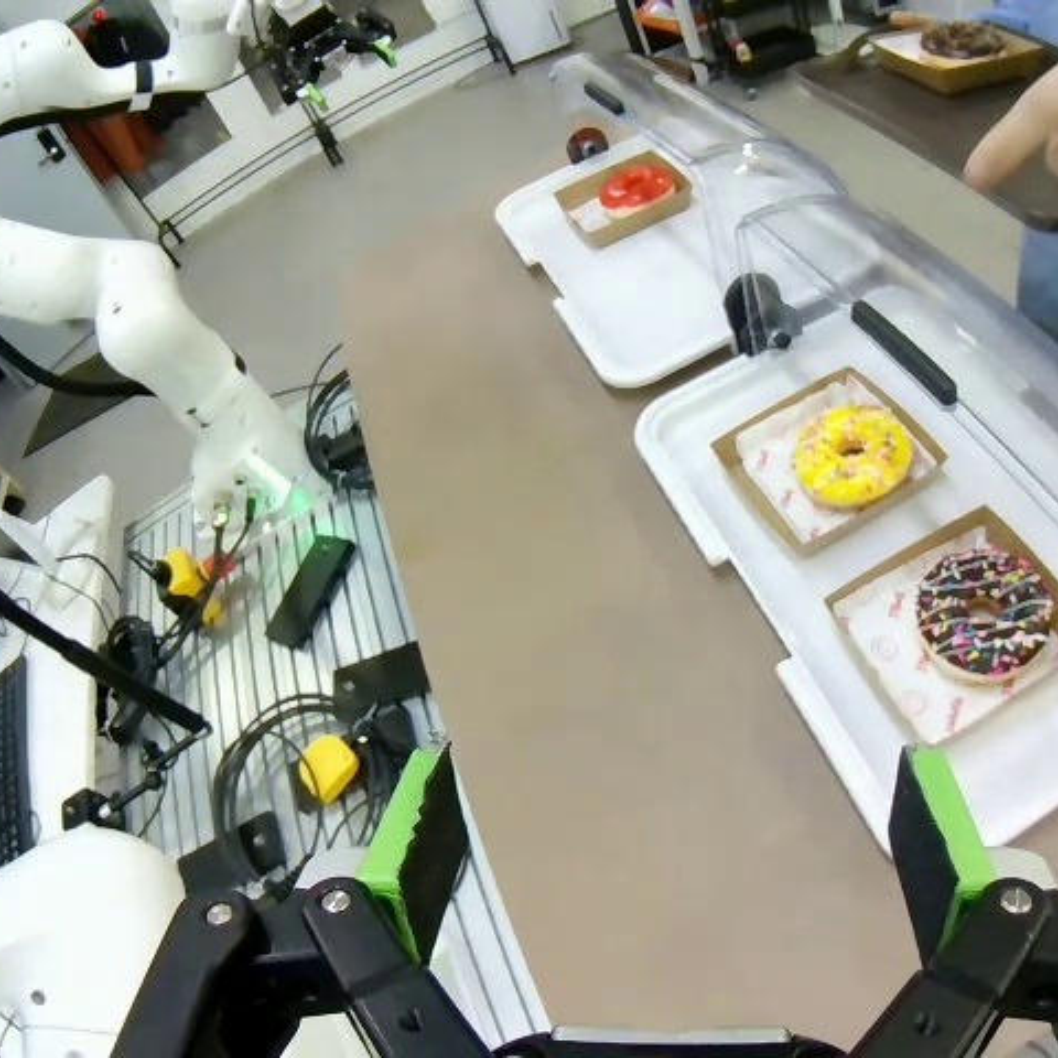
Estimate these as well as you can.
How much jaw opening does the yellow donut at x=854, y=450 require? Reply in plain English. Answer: Looks like 4 inches.
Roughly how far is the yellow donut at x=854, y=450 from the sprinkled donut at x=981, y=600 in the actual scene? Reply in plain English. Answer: Roughly 7 inches.
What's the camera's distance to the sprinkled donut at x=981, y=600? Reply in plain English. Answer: Around 20 inches.
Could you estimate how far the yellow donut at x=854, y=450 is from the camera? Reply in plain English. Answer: About 24 inches.
